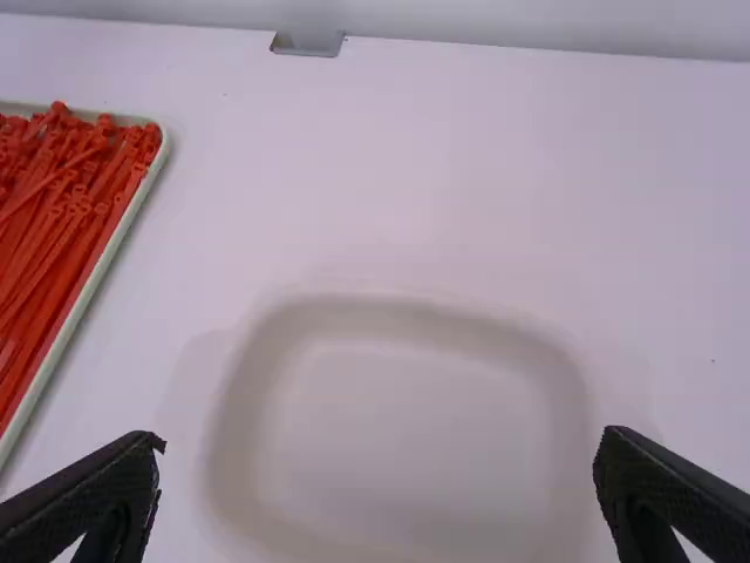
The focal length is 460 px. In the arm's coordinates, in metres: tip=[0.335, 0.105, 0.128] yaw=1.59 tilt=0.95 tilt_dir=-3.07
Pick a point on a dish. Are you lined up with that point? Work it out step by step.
Dish: at (400, 433)
Going straight down, the gripper lands at: (402, 501)
Error right in the image ≈ 0.000 m
Error up in the image ≈ 0.034 m
Image right, in the arm's axes = (cos(yaw), sin(yaw)) = (cos(1.59), sin(1.59)) = (-0.019, 1.000)
Image up, in the arm's axes = (-sin(yaw), cos(yaw)) = (-1.000, -0.019)
Move = error right × image right + error up × image up = 0.000 × (-0.019, 1.000) + 0.034 × (-1.000, -0.019) = (-0.034, -0.001) m
Goal = tip + move = (0.335, 0.105) + (-0.034, -0.001) = (0.301, 0.104) m
Length of the move = √((-0.034)² + (-0.001)²) = 0.034 m
Lined up (within 0.02 m)? 0.034 ≥ 0.02, so no
